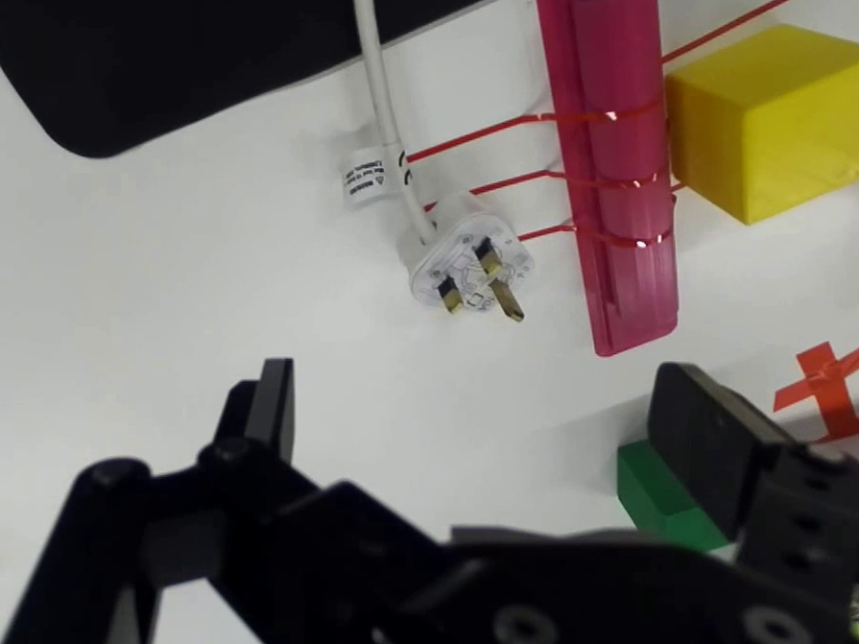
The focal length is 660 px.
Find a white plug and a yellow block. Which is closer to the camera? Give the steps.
White plug: pixel (466, 260), depth ~ 26.9 cm
Yellow block: pixel (778, 121), depth ~ 22.6 cm
Depths: 22.6 < 26.9
Answer: yellow block
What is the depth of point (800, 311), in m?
0.351
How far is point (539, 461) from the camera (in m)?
0.383
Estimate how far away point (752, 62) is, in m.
0.244
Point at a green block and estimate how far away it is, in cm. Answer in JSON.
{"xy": [663, 499], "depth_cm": 36.2}
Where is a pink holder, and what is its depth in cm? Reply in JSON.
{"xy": [625, 160], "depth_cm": 25.5}
